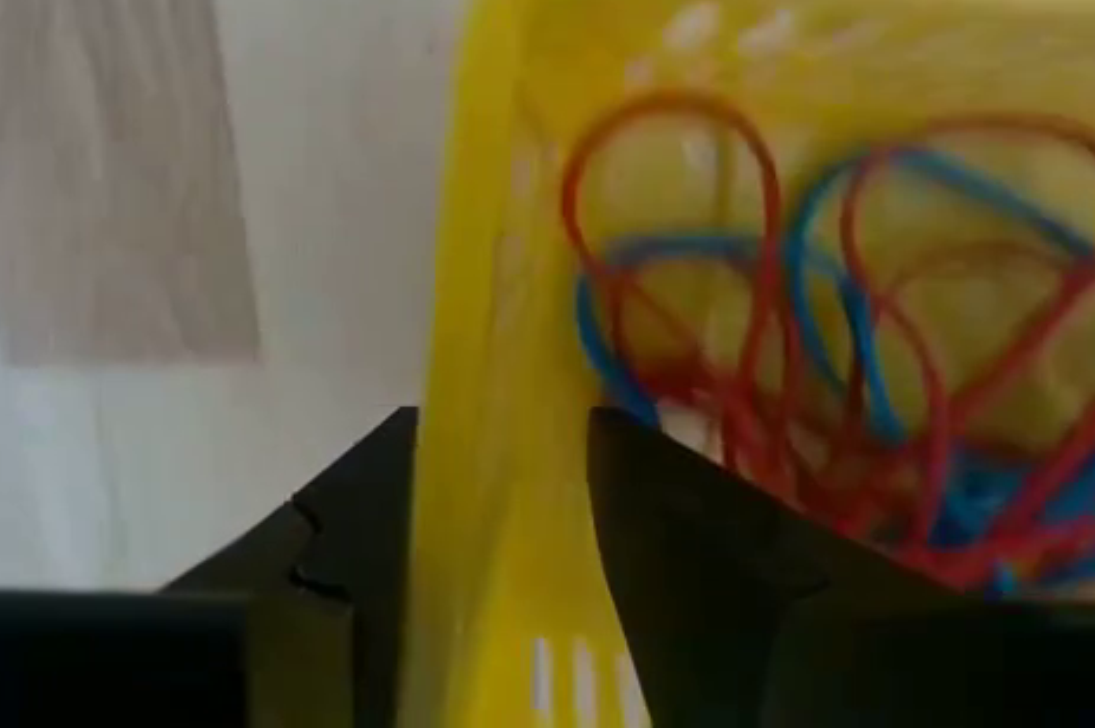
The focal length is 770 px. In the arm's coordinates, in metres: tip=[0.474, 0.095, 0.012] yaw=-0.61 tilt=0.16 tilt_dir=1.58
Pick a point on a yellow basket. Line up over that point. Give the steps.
Yellow basket: pixel (857, 27)
Where the gripper would land: (509, 417)
Error right in the image ~ 0.044 m
Error up in the image ~ 0.055 m
Image right, in the arm's axes = (cos(yaw), sin(yaw)) = (cos(-0.61), sin(-0.61)) = (0.820, -0.573)
Image up, in the arm's axes = (-sin(yaw), cos(yaw)) = (0.573, 0.820)
Move = error right * image right + error up * image up = 0.044 * (0.820, -0.573) + 0.055 * (0.573, 0.820) = (0.068, 0.020) m
Goal = tip + move = (0.474, 0.095) + (0.068, 0.020) = (0.542, 0.115) m
Distance to move = sqrt(0.068**2 + 0.020**2) = 0.071 m
Already lined up (within 0.02 m)? 0.071 >= 0.02, so no
